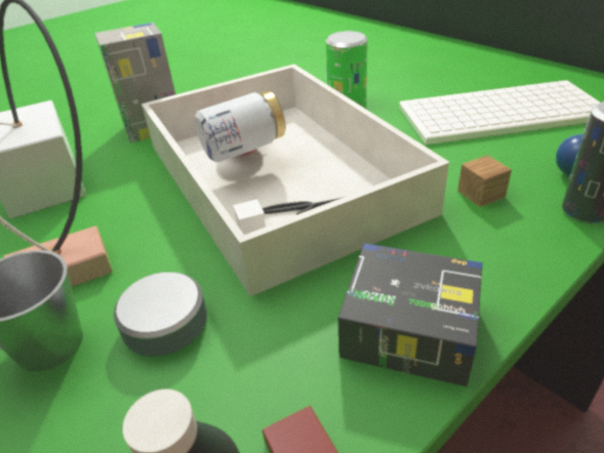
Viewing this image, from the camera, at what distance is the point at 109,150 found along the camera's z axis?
800 millimetres

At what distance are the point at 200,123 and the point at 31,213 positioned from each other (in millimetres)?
264

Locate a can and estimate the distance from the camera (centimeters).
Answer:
[160, 314], 47.0 centimeters

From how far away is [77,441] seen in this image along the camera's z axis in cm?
41.3

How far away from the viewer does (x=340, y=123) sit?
2.456ft

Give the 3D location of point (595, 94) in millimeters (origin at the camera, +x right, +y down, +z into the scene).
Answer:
(498, -224, 845)

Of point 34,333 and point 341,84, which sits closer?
point 34,333

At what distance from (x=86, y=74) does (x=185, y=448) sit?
1.036m

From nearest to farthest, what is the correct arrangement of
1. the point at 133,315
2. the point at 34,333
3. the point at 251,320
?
the point at 34,333
the point at 133,315
the point at 251,320

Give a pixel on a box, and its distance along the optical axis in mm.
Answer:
(412, 314), 423 mm

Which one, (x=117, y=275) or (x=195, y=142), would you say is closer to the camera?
(x=117, y=275)

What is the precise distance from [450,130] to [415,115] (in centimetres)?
7.1

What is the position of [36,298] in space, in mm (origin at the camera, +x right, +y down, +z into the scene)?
(-263, 72, 498)

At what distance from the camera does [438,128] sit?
2.467ft

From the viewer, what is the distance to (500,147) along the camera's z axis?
731 mm

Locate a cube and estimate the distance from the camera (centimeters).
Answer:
(249, 216), 58.4 centimeters

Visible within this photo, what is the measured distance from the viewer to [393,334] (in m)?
0.416

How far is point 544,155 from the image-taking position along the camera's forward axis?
2.318 ft

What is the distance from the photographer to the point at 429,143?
29.42 inches

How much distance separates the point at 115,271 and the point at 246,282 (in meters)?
0.166
